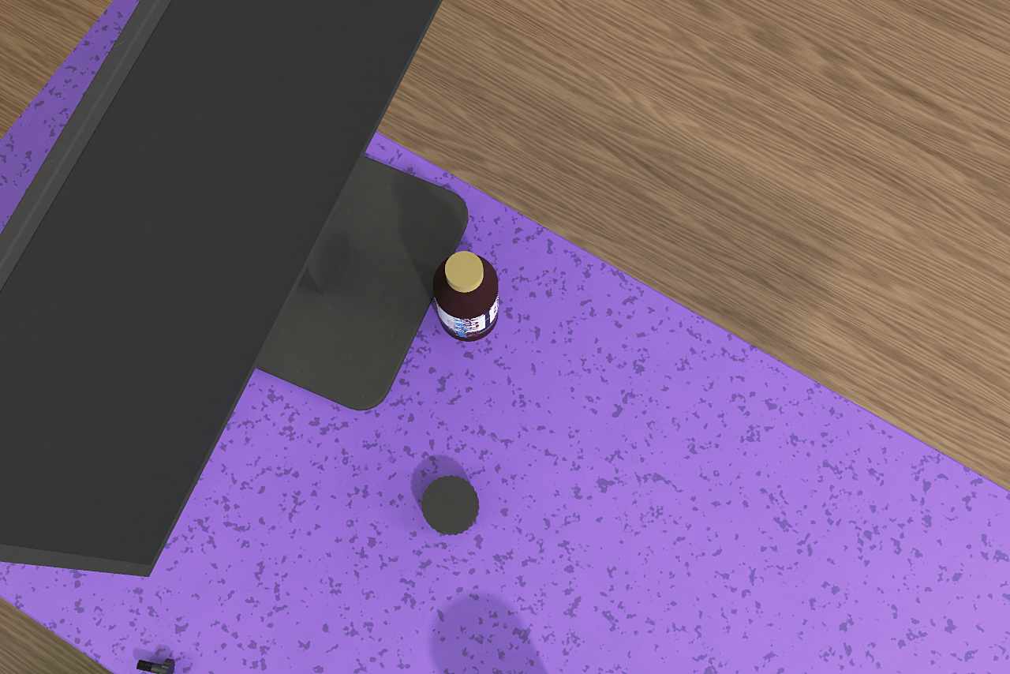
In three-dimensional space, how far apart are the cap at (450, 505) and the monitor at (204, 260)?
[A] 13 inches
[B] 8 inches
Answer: [A]
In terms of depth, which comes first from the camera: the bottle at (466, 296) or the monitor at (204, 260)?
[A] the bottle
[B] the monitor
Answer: [B]
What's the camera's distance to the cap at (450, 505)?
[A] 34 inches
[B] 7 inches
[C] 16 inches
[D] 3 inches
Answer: [A]
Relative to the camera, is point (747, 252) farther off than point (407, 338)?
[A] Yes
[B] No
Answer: [A]
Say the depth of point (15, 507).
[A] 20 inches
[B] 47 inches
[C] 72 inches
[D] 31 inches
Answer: [A]
